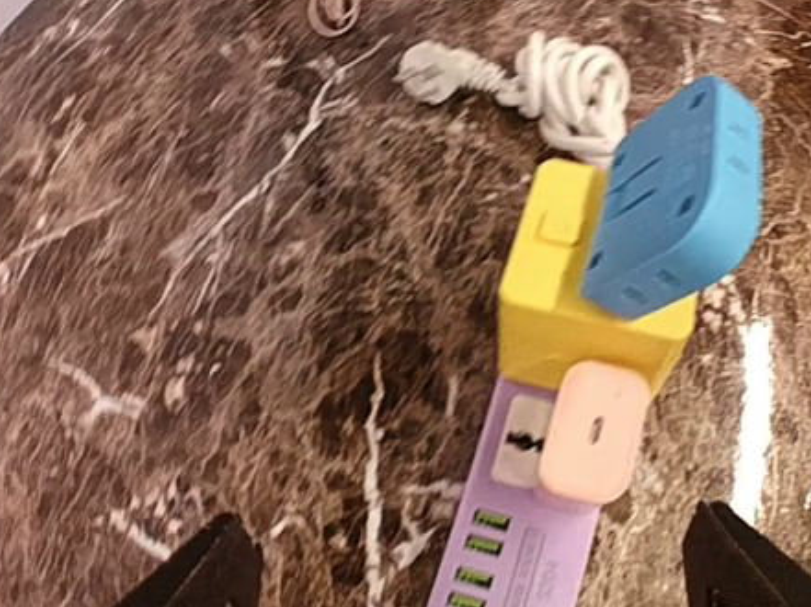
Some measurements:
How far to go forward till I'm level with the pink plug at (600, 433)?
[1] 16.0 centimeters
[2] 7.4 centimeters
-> 2
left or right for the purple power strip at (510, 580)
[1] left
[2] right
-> 2
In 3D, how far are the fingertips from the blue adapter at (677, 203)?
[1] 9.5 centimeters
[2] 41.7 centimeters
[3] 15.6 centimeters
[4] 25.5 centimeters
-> 1
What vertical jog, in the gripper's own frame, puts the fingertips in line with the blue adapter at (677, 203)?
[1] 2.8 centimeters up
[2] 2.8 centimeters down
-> 1
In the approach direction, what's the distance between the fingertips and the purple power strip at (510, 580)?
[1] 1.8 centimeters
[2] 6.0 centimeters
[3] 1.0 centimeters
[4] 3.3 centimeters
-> 2
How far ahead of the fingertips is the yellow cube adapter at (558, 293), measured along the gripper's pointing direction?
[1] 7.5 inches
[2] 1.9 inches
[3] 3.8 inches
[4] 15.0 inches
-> 3
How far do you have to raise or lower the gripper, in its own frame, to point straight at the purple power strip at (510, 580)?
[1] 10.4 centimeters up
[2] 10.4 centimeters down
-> 2
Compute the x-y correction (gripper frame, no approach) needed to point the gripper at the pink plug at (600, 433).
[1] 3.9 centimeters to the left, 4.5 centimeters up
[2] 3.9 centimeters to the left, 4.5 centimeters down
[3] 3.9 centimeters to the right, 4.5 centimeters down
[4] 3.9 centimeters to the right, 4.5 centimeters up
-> 3
